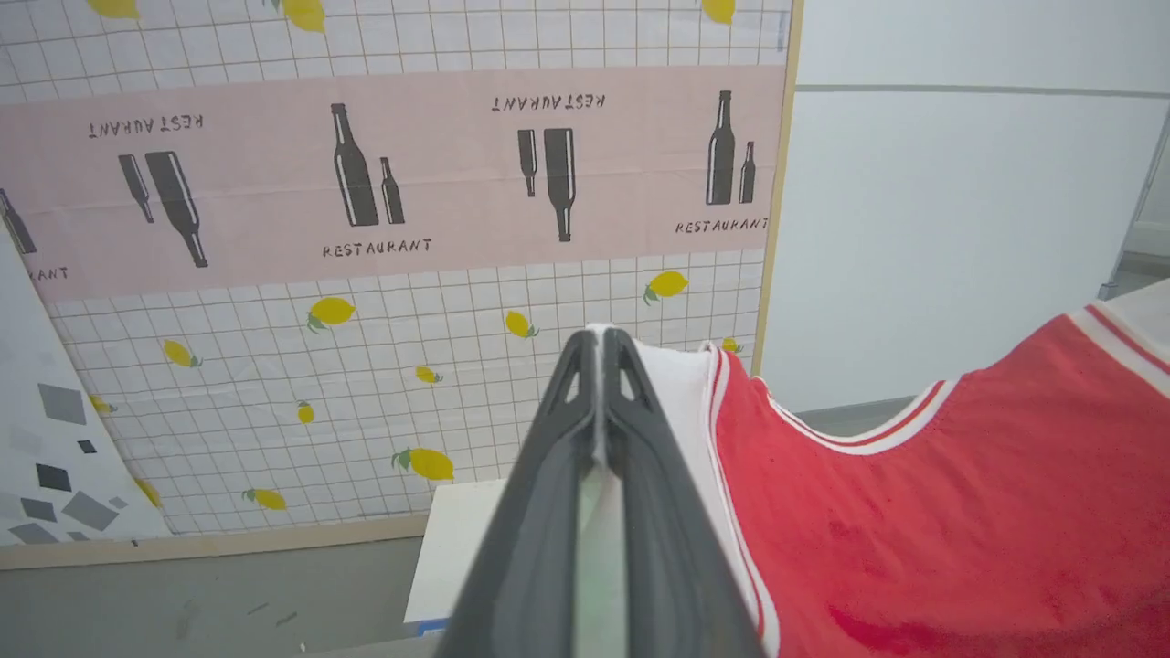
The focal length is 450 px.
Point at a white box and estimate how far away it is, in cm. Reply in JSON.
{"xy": [457, 540], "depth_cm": 81.9}
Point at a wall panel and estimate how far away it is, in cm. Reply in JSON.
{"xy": [366, 182], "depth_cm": 68.4}
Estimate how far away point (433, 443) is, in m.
0.891
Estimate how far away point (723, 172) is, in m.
0.757
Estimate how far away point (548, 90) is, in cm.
67.2
